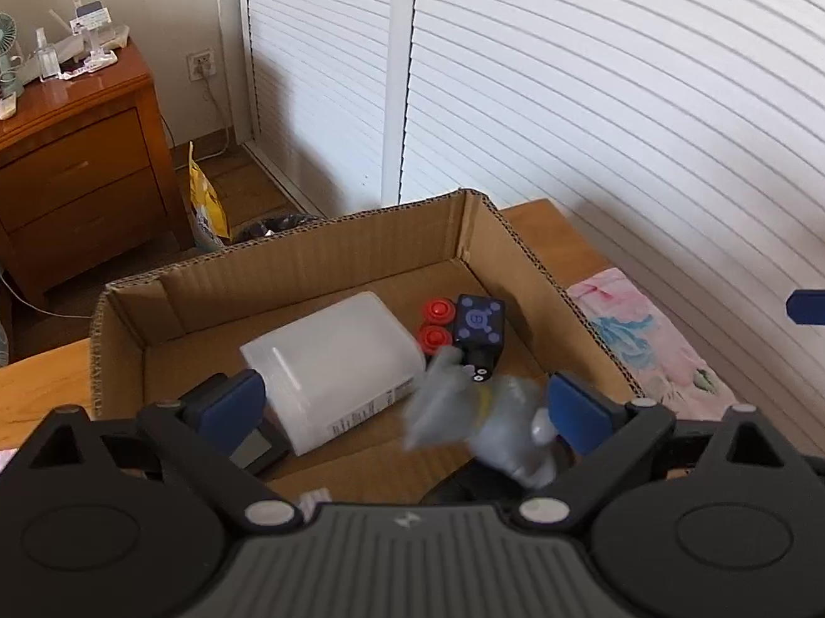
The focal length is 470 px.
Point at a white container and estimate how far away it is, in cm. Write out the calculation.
Location: (347, 360)
Opposite edges: (311, 314), (367, 417)
Span in the image = √((367 - 311)² + (417 - 314)²) = 117 px
Actual span ≈ 6.3 cm
Depth = focal length × actual span / span in the image = 470 × 6.3 / 117 = 25.3 cm
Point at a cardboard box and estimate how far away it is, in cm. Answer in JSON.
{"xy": [173, 326], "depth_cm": 27.1}
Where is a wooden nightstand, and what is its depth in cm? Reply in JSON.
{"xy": [72, 179], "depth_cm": 77.5}
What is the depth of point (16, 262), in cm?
76.0
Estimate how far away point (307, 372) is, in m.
0.225
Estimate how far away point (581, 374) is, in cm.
24.2
